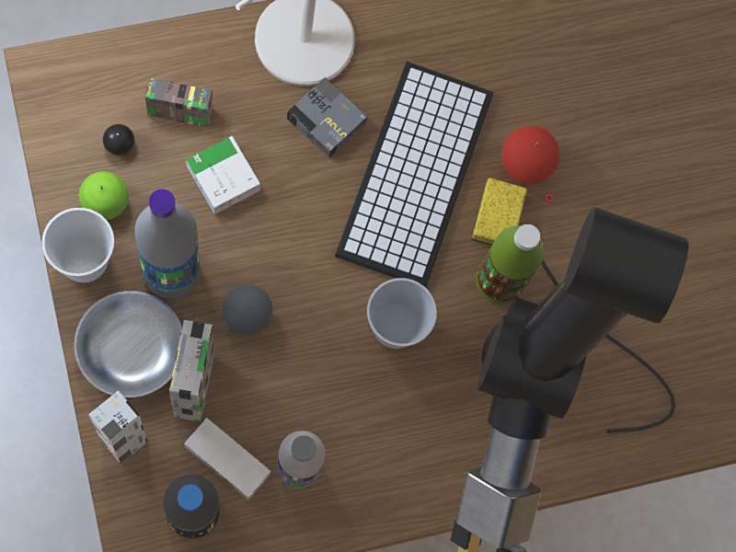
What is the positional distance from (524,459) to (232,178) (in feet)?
2.10

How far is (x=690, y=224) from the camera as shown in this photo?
2.16 meters

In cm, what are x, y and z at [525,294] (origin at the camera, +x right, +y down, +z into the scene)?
(21.4, 2.6, 210.9)

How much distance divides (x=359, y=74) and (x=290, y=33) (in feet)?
0.37

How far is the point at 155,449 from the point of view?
2010 mm

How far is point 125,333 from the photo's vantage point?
80.45 inches

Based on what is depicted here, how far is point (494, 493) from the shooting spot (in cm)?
166.8

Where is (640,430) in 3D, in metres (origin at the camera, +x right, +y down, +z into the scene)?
(0.363, 0.205, 2.068)

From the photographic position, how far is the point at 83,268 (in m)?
2.06

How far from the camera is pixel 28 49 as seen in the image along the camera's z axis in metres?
2.14

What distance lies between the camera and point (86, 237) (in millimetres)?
2073

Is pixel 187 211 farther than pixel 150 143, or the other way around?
pixel 150 143

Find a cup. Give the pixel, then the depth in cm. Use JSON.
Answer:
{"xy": [401, 313], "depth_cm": 208.3}

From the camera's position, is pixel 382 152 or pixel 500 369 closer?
pixel 500 369

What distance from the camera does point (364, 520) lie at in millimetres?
2009

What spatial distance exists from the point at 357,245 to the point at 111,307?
1.105 feet

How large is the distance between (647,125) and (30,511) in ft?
3.98

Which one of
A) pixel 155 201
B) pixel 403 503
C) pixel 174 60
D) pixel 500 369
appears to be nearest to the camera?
pixel 500 369
